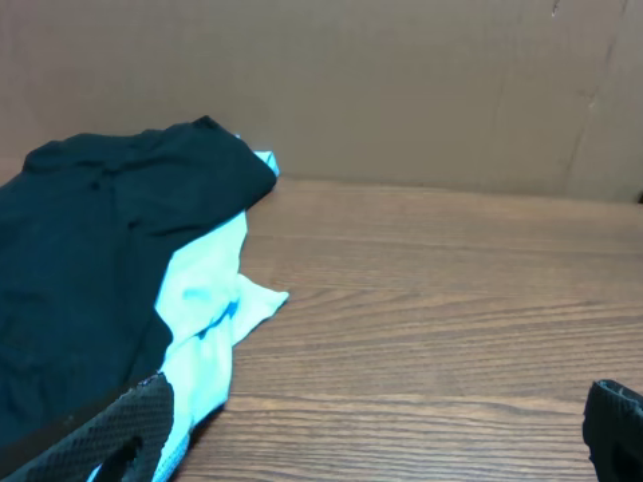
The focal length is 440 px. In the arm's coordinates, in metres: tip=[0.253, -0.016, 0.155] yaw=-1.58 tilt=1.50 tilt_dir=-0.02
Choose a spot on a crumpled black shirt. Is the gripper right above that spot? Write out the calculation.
Crumpled black shirt: pixel (73, 255)
Where the gripper would land: below the picture
Gap right in the picture ~ -0.223 m
Gap up in the picture ~ 0.218 m
Picture right, in the arm's axes = (cos(yaw), sin(yaw)) = (cos(-1.58), sin(-1.58)) = (-0.009, -1.000)
Picture up, in the arm's axes = (-sin(yaw), cos(yaw)) = (1.000, -0.009)
Move = gap right * picture right + gap up * picture up = -0.223 * (-0.009, -1.000) + 0.218 * (1.000, -0.009) = (0.220, 0.221) m
New position = tip + move = (0.253, -0.016) + (0.220, 0.221) = (0.473, 0.205) m
Length of the move = sqrt(0.220**2 + 0.221**2) = 0.312 m
Lined up (within 0.02 m)? 0.312 >= 0.02, so no
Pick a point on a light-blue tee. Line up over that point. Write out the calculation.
Light-blue tee: pixel (206, 315)
Where the gripper would land: below the picture
Gap right in the picture ~ -0.112 m
Gap up in the picture ~ 0.189 m
Picture right, in the arm's axes = (cos(yaw), sin(yaw)) = (cos(-1.58), sin(-1.58)) = (-0.009, -1.000)
Picture up, in the arm's axes = (-sin(yaw), cos(yaw)) = (1.000, -0.009)
Move = gap right * picture right + gap up * picture up = -0.112 * (-0.009, -1.000) + 0.189 * (1.000, -0.009) = (0.190, 0.110) m
New position = tip + move = (0.253, -0.016) + (0.190, 0.110) = (0.443, 0.094) m
Length of the move = sqrt(0.190**2 + 0.110**2) = 0.220 m
Lined up before moving (within 0.02 m)? 0.220 >= 0.02, so no
